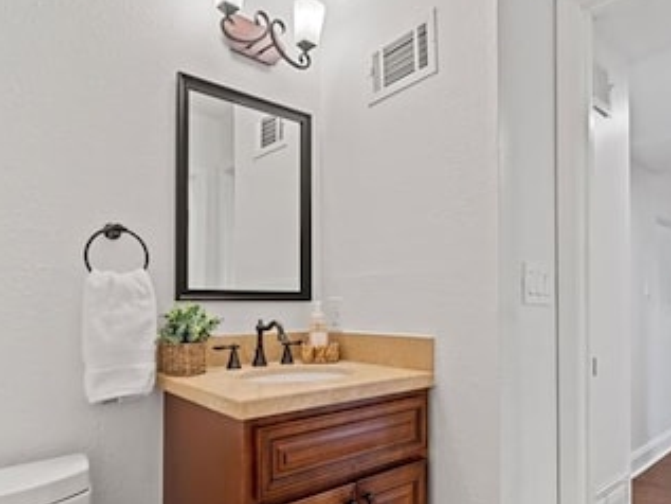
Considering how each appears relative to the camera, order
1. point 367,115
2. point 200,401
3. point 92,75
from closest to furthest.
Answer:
point 200,401 < point 92,75 < point 367,115

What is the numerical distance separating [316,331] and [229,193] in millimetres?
586

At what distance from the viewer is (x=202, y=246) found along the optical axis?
169 cm

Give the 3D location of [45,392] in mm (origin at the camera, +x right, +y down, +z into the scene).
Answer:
(-796, 396, 1365)

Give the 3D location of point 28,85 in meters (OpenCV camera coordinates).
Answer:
(-0.83, -0.45, 1.42)

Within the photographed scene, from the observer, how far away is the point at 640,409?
11.0 ft

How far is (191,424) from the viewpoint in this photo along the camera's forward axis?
1.35 m

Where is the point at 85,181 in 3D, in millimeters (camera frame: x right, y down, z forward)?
(-720, -198, 1481)

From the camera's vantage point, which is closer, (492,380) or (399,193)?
(492,380)

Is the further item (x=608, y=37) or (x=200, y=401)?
(x=608, y=37)

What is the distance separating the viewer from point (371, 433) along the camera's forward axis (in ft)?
4.32

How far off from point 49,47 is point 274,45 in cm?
72

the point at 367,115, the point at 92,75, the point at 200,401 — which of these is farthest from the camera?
the point at 367,115

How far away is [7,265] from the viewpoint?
52.7 inches

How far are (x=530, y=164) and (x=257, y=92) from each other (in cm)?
102

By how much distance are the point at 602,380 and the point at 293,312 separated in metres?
1.26

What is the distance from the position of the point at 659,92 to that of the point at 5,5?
9.79 feet

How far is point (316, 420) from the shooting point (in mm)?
1197

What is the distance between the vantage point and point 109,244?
4.95 feet

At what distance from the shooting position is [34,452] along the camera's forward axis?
1326 millimetres

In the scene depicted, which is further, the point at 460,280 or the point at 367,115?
the point at 367,115

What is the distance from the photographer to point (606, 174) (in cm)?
201

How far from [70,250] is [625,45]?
93.4 inches
